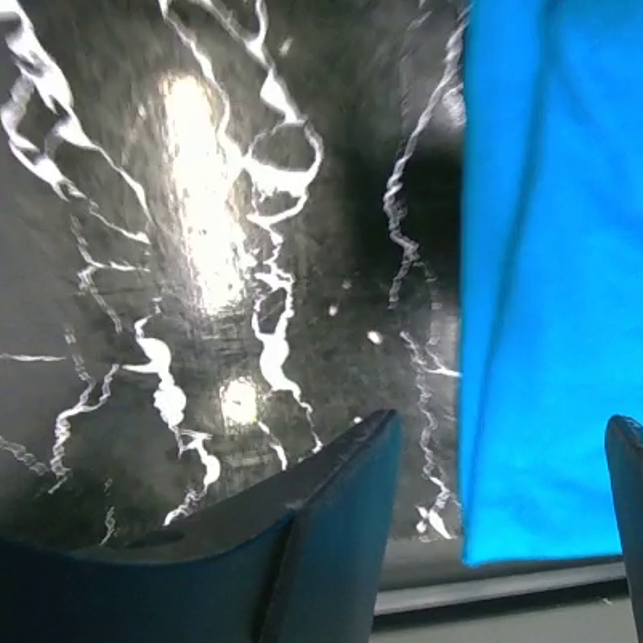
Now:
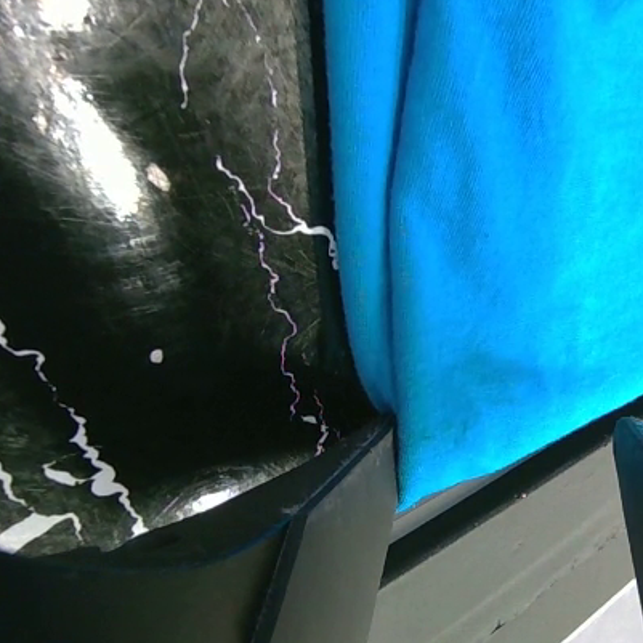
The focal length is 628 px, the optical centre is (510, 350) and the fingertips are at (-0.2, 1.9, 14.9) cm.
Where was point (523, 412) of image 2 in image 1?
[577, 516]
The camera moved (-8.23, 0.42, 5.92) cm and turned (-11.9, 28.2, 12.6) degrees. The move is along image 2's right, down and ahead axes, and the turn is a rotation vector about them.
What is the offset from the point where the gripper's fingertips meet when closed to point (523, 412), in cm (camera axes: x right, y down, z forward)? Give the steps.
Match in image 1: (577, 516)
Lens distortion: small
Without the rotation = (577, 516) rotated by (11.9, -28.2, -12.6) degrees = (282, 402)
Shift in x = 282 - 523 = -241 px
Pixels from centre = 282 - 510 = -228 px
Depth = (focal length * move right - pixels from centre * move ahead) / shift = (628 * (-8.23) - (-228) * 5.92) / (-241) = (-5168.44 - (-1349.76)) / (-241) = -3818.68 / (-241) = 15.8 cm
Right of the camera = (x - centre x) * depth / focal length = (523 - 510) * 15.8 / 628 = 0.3 cm
Down from the camera = (y - centre y) * depth / focal length = (412 - 350) * 15.8 / 628 = 1.6 cm
Offset = (right, down, depth) - fingertips = (0.3, 1.6, 15.8) - (-0.2, 1.9, 14.9) = (0.5, -0.3, 0.9) cm
Between the fingers? maybe
